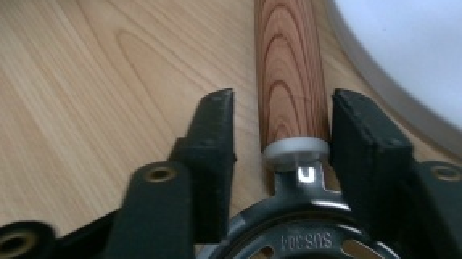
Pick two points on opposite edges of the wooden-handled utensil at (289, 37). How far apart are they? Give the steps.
True span: about 2.3 cm
Opposite edges: (254, 39), (318, 36)
Apparent span = sqrt((318 - 254)^2 + (39 - 36)^2) = 64 px
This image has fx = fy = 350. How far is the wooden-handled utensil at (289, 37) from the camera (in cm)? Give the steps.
Depth = focal length * true span / apparent span = 350 * 2.3 / 64 = 12.6 cm
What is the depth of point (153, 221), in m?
0.06
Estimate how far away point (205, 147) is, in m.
0.07
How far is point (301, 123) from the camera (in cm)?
9.0
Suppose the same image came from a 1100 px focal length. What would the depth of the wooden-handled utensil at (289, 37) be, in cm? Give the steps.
Depth = focal length * true span / apparent span = 1100 * 2.3 / 64 = 39.5 cm
